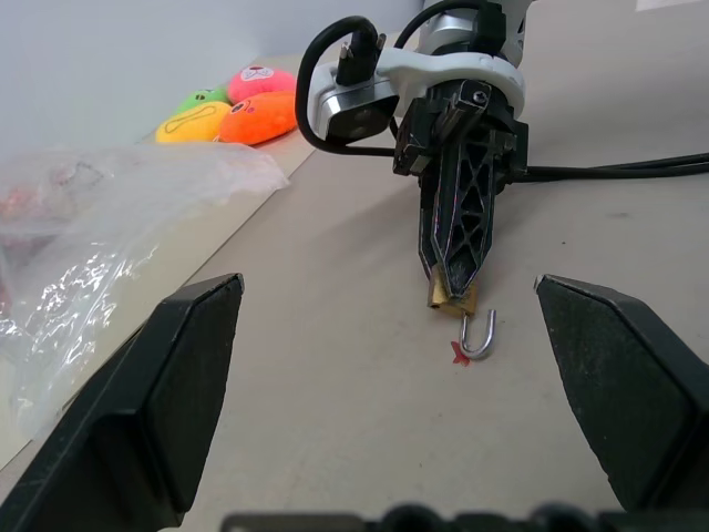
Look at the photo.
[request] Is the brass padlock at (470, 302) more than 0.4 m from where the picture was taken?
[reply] No
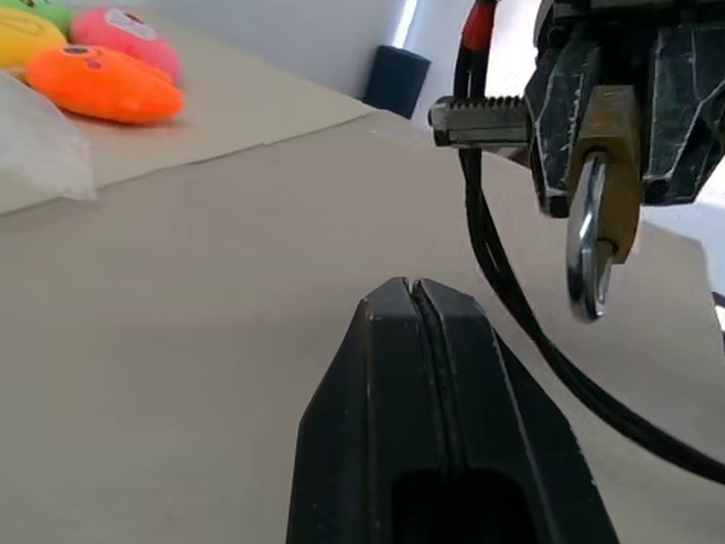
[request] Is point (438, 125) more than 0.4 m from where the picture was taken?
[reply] No
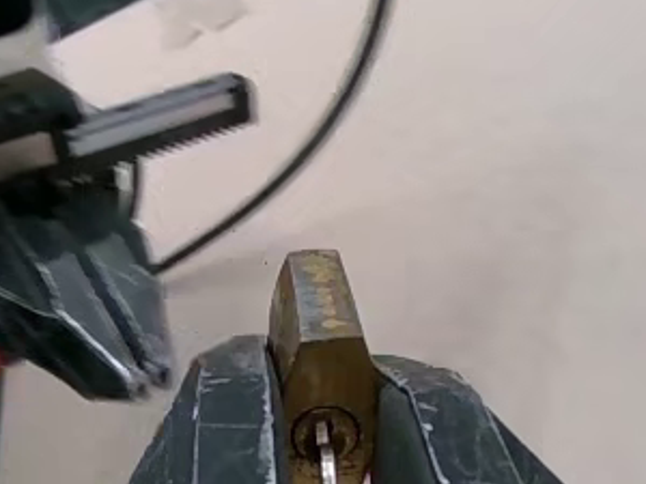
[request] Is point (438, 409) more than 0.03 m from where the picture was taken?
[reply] Yes
